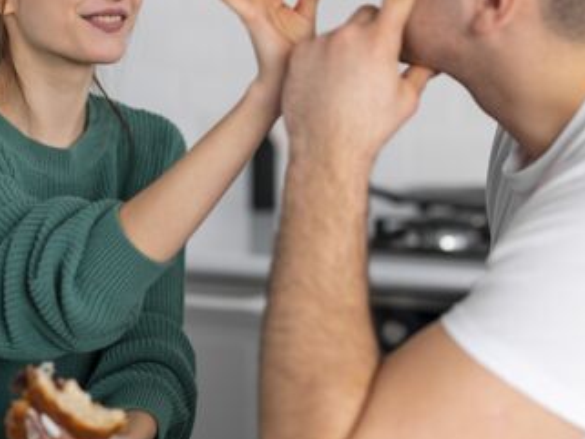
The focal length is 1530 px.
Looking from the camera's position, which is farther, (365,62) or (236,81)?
(236,81)

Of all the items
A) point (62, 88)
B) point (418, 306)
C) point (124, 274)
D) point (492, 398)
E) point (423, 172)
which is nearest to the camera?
point (492, 398)

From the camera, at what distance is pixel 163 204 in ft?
5.15

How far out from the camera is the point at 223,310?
2.96 m

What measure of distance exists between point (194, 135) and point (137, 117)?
1.64 m

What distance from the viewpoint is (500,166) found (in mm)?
1790

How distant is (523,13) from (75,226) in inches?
20.2

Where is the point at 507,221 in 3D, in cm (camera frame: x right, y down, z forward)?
(23, 0, 165)

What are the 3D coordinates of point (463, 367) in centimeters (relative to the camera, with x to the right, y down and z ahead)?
(14, 12, 123)

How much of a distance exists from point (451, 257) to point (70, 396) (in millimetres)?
1605

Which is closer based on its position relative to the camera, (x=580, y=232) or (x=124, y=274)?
(x=580, y=232)

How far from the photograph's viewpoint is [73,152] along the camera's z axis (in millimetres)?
1876

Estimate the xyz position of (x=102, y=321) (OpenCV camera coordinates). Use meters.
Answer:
(-0.20, 0.11, 1.61)

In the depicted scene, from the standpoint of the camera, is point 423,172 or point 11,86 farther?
point 423,172

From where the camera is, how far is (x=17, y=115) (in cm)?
187

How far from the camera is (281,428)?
4.29 feet

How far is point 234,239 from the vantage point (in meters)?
3.17

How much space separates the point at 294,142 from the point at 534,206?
9.3 inches

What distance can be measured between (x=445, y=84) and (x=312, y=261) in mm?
2095

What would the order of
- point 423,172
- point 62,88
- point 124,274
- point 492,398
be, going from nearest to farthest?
point 492,398 → point 124,274 → point 62,88 → point 423,172

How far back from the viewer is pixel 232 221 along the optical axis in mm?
3365

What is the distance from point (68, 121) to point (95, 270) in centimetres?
37

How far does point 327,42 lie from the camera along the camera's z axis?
1.45 metres
